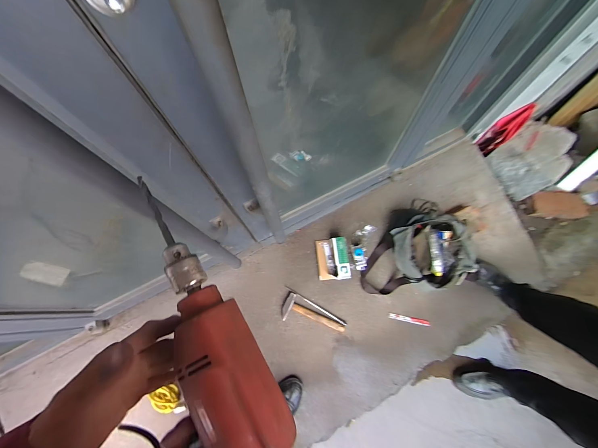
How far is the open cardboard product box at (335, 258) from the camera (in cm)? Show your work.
Endpoints: (332, 237), (337, 280)
Real size ≈ 16.5 cm
Size in the image = √((337 − 332)² + (280 − 237)²) = 43 px
Focal length ≈ 260 px
Depth = focal length × real size / size in the image = 260 × 16.5 / 43 = 99.8 cm
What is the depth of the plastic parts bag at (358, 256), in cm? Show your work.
Endpoints: (357, 245), (361, 270)
Real size ≈ 9.3 cm
Size in the image = √((361 − 357)² + (270 − 245)²) = 25 px
Depth = focal length × real size / size in the image = 260 × 9.3 / 25 = 96.7 cm
